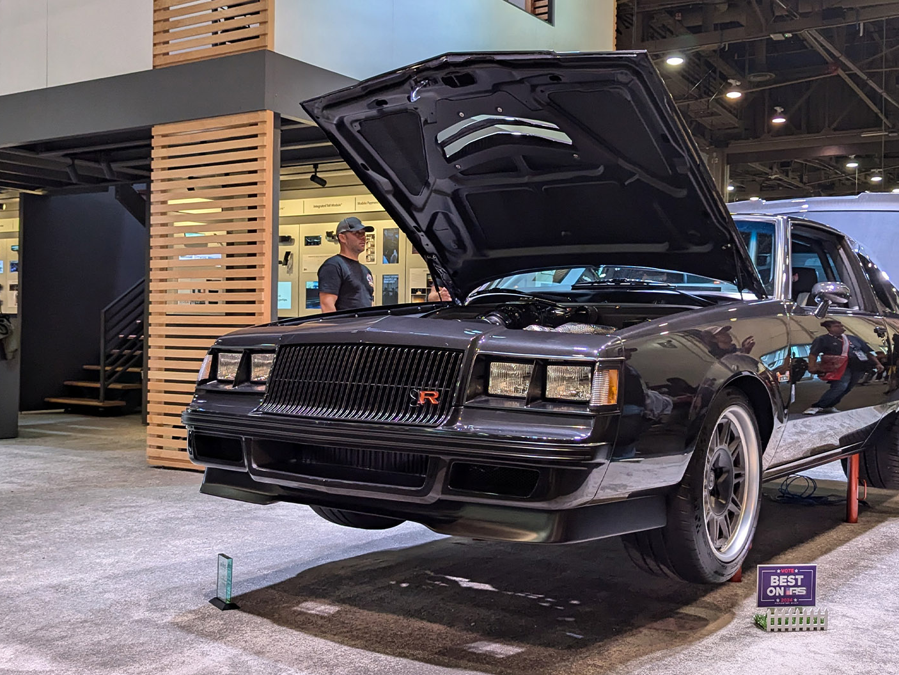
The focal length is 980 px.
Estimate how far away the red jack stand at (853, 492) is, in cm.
509.4
